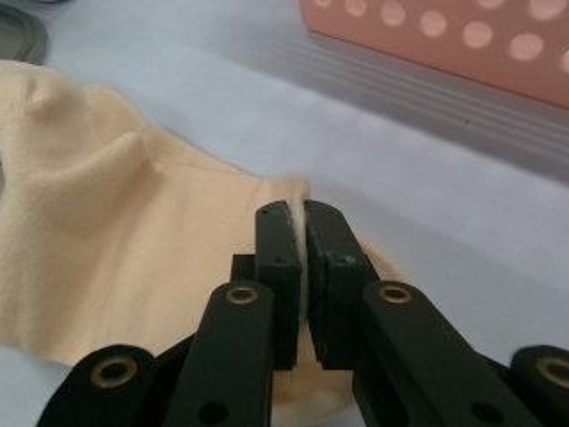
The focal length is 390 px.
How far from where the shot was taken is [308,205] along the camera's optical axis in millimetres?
103

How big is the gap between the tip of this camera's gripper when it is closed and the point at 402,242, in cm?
4.0

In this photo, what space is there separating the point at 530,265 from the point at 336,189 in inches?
2.53

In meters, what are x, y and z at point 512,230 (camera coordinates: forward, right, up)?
(0.126, 0.072, -0.005)

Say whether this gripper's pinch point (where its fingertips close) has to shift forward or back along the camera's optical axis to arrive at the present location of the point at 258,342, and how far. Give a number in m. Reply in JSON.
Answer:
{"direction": "back", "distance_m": 0.055}

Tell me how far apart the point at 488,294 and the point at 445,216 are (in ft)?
0.090

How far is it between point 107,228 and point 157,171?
33 mm

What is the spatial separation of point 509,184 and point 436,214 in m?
0.026

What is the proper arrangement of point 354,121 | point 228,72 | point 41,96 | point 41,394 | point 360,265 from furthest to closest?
point 228,72 → point 354,121 → point 41,394 → point 41,96 → point 360,265

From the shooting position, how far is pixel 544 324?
11.3 centimetres

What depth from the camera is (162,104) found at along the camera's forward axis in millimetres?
173

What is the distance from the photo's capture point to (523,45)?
0.411ft

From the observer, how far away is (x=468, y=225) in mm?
129

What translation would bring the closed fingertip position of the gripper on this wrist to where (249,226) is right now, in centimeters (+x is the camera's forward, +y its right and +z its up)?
(1.1, -1.4, 0.2)

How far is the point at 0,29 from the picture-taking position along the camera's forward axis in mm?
215

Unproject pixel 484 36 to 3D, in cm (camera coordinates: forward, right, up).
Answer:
(13.0, 6.6, 5.8)

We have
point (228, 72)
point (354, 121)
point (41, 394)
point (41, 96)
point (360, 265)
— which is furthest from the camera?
point (228, 72)

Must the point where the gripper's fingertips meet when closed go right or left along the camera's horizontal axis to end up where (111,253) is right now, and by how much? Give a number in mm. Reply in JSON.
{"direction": "left", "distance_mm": 59}

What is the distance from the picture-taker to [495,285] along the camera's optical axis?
12.0cm

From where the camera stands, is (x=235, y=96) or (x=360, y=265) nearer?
(x=360, y=265)

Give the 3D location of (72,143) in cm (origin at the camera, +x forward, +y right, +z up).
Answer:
(11.5, -6.5, 2.2)

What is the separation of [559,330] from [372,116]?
0.300 feet

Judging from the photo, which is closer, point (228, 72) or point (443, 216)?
point (443, 216)

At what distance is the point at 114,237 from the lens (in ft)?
0.406

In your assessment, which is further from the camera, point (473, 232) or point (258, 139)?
point (258, 139)

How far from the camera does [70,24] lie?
21.1 centimetres

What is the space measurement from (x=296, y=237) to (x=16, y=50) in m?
0.209
